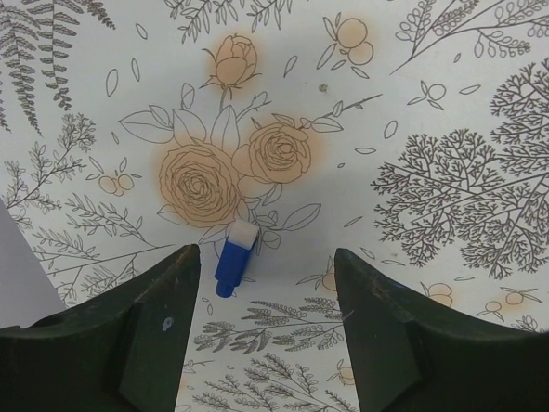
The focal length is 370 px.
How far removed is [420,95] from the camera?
0.433 feet

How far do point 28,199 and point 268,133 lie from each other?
0.14 m

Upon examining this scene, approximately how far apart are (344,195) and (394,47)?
59 millimetres

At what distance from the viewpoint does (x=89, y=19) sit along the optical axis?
0.15 m

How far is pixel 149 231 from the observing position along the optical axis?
0.603ft

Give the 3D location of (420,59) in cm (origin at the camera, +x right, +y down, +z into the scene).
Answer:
(5.1, -5.1, 12.7)

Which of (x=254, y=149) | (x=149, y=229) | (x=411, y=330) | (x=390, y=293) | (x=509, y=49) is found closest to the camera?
(x=411, y=330)

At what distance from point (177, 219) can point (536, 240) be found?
15.5 cm

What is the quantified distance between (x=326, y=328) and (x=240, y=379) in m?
0.07

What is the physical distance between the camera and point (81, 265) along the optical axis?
0.673ft

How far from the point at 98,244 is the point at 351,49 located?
159 mm

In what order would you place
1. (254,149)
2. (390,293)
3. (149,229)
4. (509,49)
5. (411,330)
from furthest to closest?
(149,229) > (254,149) > (509,49) > (390,293) > (411,330)

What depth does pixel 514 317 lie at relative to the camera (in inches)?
6.35

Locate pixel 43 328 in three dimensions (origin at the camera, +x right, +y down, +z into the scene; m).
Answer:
(-0.043, 0.023, 0.067)

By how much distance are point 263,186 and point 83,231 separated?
0.11m

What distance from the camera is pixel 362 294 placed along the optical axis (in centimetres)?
10.4

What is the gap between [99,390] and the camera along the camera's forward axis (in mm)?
64

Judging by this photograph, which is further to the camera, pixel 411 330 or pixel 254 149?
pixel 254 149

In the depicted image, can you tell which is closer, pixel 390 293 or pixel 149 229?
pixel 390 293

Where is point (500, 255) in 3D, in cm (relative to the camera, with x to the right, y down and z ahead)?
(9.4, 2.1, 15.1)

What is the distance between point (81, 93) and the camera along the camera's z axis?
0.16m

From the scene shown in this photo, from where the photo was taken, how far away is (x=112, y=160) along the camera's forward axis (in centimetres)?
17.1
